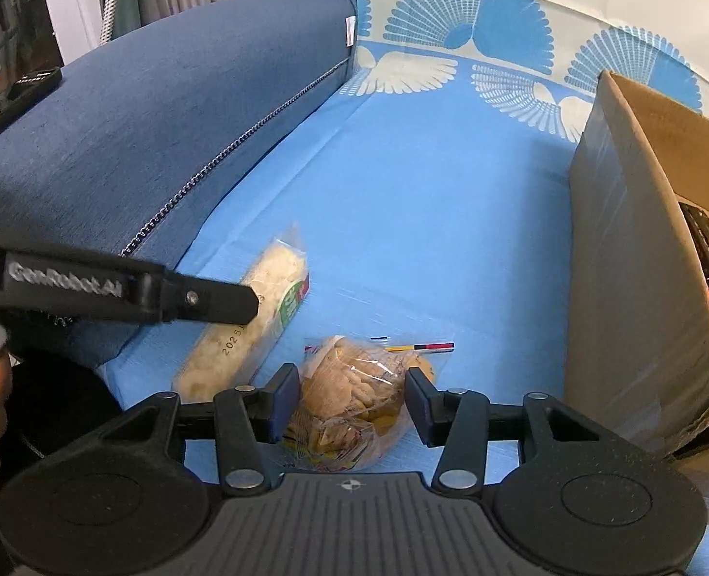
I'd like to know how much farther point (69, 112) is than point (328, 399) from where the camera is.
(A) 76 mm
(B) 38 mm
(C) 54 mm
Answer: B
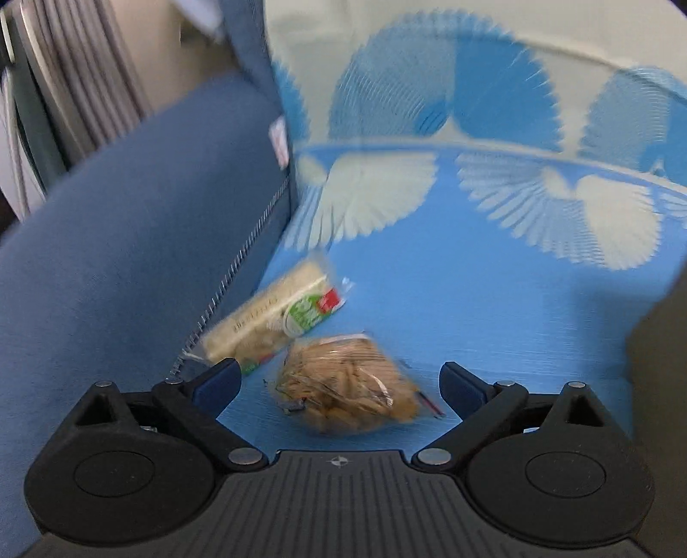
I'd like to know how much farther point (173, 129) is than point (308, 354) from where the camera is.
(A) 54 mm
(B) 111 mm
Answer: A
